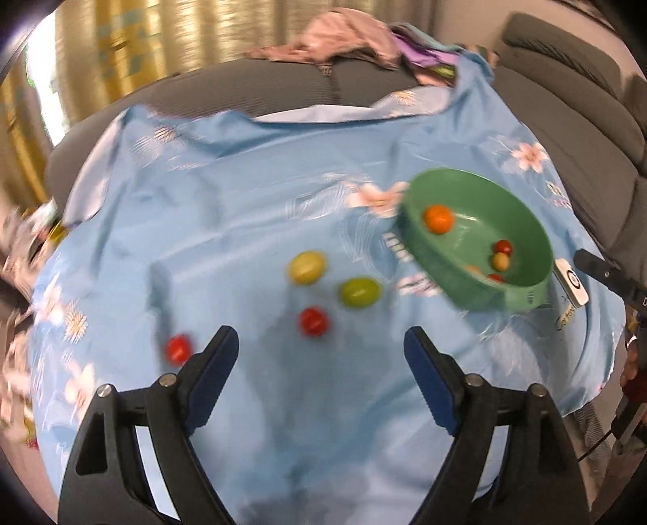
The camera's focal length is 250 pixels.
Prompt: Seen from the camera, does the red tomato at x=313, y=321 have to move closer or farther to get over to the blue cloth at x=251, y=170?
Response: farther

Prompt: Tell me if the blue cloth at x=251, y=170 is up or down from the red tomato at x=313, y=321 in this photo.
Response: up

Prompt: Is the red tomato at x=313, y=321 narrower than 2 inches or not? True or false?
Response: true

